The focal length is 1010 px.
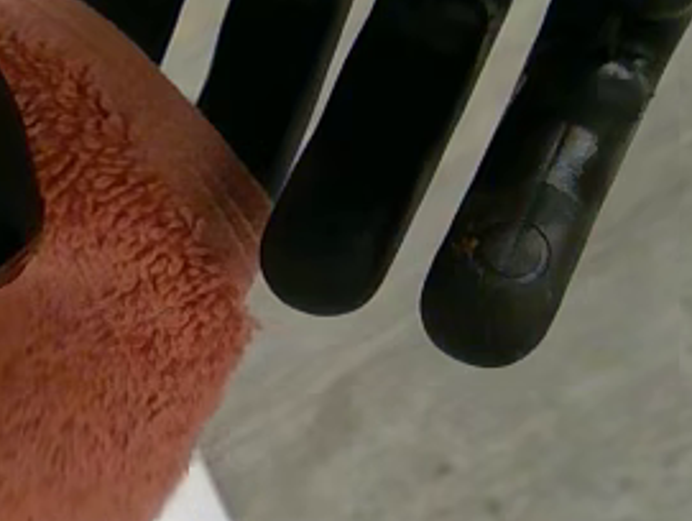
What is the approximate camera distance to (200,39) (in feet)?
2.701

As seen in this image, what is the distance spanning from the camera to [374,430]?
2.251 feet

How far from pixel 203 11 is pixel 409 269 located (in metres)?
0.291

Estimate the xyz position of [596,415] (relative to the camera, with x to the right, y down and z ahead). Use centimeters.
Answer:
(15.0, 9.5, 63.8)

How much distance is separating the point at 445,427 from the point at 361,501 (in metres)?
0.076

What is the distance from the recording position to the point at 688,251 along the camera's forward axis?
643 mm

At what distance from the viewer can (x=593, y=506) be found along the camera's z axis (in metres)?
0.625

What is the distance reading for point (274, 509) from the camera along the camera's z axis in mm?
698

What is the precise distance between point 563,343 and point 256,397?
0.703 feet

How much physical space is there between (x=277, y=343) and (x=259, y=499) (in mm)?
112

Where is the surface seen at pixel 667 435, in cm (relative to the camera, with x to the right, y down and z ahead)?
(18.6, 10.4, 62.1)

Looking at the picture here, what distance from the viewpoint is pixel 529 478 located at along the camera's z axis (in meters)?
0.642

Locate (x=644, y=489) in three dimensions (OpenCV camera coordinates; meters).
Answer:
(0.173, 0.135, 0.618)

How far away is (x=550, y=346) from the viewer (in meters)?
0.658

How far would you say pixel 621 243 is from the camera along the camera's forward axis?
25.96 inches

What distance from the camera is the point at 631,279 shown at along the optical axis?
65.1 centimetres
